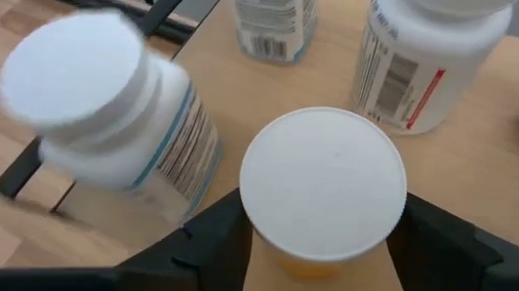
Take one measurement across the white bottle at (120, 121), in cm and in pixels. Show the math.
Physical size: about 8.6 cm
Edge pixels: (26, 36), (202, 196)
Size in pixels = sqrt((202 - 26)^2 + (196 - 36)^2) = 238 px
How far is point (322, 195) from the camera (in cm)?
8.8
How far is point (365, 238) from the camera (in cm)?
8.2
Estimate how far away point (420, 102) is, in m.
0.140
